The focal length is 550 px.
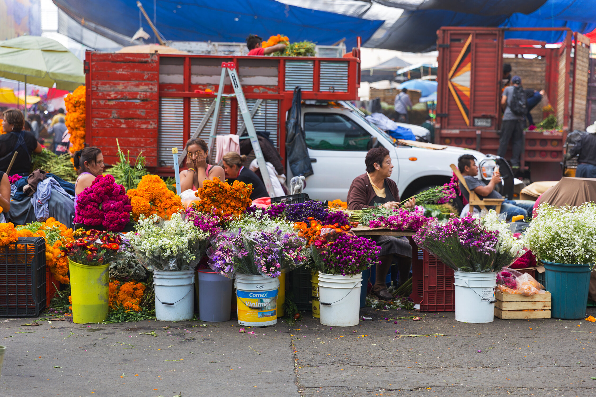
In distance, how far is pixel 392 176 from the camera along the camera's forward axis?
28.5 ft

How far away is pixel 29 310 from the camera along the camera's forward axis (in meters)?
5.18

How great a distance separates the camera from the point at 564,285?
17.0ft

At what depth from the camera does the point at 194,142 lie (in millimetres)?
6875

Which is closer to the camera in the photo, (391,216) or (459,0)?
(391,216)

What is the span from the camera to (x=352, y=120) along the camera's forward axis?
8711 millimetres

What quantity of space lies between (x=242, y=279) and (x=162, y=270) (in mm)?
743

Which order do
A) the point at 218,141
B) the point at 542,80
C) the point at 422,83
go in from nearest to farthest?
the point at 218,141 → the point at 542,80 → the point at 422,83

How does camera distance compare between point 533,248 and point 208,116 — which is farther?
point 208,116

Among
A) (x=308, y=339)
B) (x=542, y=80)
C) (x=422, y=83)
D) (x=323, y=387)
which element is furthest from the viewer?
(x=422, y=83)

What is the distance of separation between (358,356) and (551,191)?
3.78 m

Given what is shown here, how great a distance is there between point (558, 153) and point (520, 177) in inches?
35.7

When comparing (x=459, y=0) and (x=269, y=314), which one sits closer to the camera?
(x=269, y=314)

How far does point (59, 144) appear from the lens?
12625 mm

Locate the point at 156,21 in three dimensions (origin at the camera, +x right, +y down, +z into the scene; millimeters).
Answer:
(-4230, -5298, 16516)

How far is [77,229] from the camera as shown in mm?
5371

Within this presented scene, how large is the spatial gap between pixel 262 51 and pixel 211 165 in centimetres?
283

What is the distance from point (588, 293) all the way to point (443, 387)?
2.91 meters

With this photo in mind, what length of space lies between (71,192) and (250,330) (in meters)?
3.49

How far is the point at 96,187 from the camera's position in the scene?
5312 millimetres

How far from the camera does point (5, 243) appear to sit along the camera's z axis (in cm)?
506

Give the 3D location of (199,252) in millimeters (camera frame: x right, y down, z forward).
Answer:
(-904, 498, 5078)

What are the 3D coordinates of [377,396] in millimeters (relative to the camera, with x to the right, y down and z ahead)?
(485, 1203, 3357)
